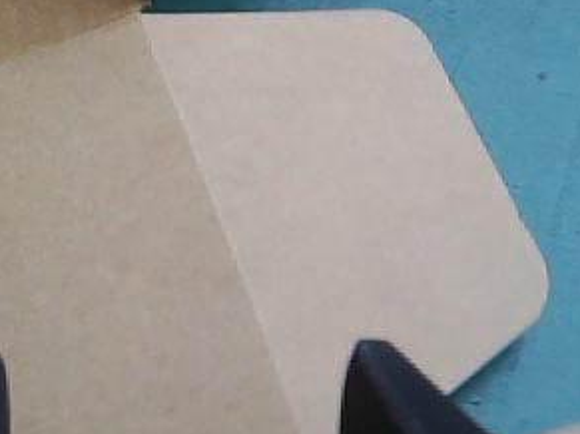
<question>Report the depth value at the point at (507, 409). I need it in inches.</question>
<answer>13.6</answer>
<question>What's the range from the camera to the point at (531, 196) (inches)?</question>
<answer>15.1</answer>
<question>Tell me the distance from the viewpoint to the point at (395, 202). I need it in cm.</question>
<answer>36.3</answer>
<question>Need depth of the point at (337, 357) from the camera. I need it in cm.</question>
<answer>32.3</answer>
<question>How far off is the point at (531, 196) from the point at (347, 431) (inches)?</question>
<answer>11.0</answer>
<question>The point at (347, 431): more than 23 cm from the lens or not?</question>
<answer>No</answer>
